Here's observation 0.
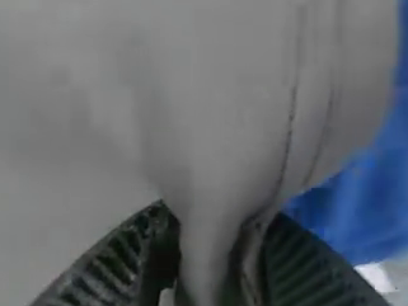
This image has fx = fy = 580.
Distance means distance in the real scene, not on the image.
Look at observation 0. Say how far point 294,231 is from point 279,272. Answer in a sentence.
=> My estimate is 1.4 centimeters.
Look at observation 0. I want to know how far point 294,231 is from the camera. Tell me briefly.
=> About 11.9 centimeters.
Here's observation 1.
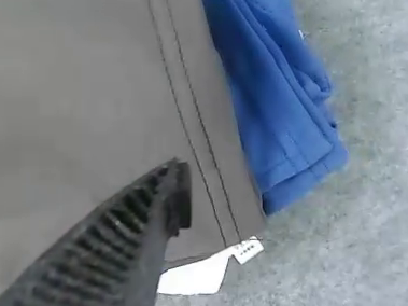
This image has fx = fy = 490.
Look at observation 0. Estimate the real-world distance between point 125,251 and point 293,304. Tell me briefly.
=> Best guess: 3.4 centimeters.
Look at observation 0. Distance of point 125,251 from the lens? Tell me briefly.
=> 11.2 centimeters, roughly.
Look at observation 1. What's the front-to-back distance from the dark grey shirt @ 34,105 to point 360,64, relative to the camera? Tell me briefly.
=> About 9.4 centimeters.
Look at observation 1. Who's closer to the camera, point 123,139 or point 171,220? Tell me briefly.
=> Looks like point 171,220.
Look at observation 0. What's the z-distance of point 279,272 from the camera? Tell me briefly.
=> Roughly 10.7 centimeters.
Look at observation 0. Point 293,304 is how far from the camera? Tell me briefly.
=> About 9.9 centimeters.
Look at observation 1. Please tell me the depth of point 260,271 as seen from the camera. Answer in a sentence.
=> I'd say 28.5 centimeters.
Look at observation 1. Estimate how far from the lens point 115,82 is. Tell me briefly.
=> Roughly 18.4 centimeters.
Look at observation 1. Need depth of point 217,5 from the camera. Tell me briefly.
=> About 18.5 centimeters from the camera.
